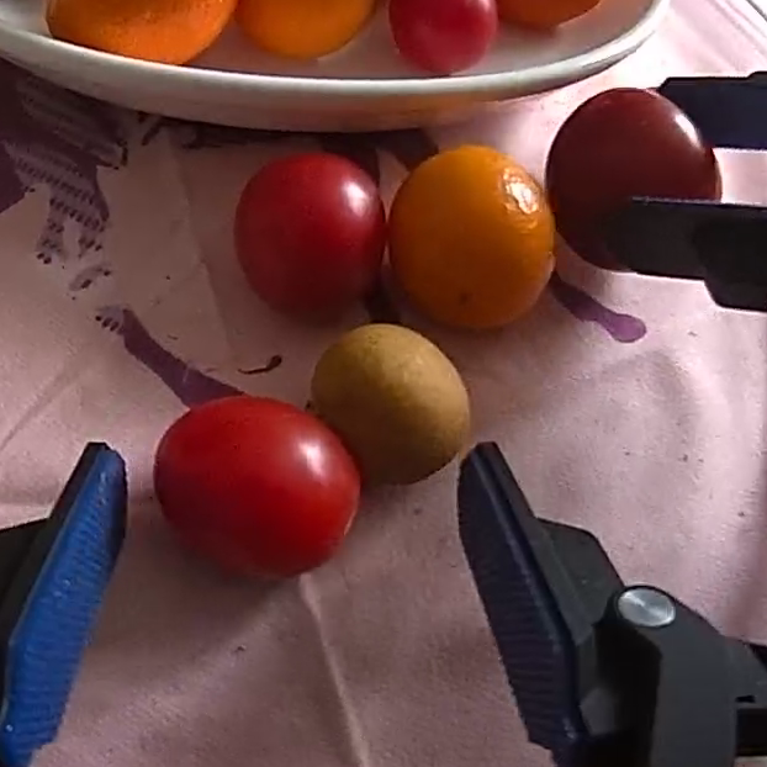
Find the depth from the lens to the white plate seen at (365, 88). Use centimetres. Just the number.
14.7
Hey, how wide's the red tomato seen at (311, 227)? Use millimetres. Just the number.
29
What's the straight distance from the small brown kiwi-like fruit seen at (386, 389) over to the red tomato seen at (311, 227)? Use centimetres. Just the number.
3.6
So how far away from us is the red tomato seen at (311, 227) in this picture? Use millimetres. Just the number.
144
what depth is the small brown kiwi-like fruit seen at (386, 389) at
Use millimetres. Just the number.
124
